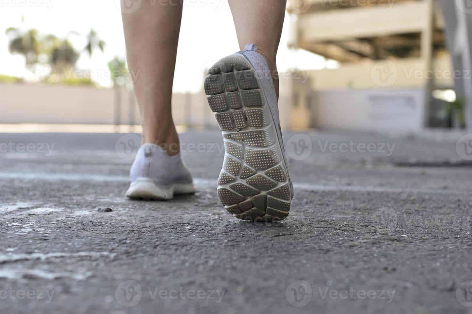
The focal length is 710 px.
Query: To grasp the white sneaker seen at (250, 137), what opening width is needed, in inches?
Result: It measures about 3.2 in.
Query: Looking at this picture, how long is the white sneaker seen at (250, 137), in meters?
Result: close to 0.236 m
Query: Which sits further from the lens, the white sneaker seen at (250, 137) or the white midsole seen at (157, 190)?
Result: The more distant is the white midsole.
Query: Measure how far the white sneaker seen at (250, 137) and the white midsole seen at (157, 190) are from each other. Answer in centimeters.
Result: The distance is about 29.1 cm.
